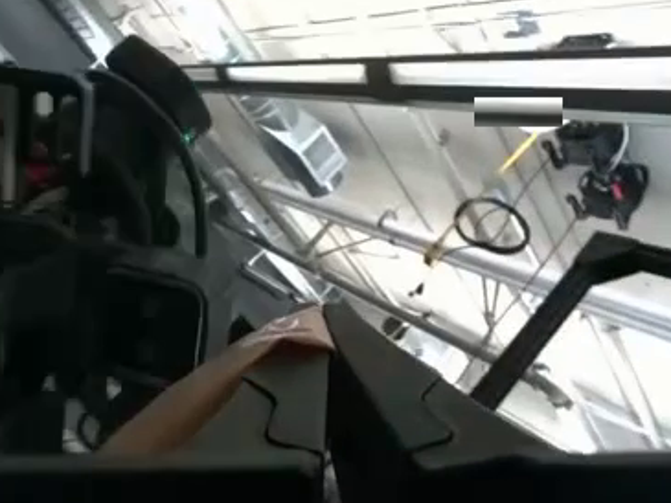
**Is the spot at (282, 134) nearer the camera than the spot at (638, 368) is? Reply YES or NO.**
NO

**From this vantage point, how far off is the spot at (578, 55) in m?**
The camera is 1.40 m from the spot at (578, 55).

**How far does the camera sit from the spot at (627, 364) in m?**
The depth is 3.66 m.

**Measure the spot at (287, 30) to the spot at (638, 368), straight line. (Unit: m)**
Best guess: 2.87 m.

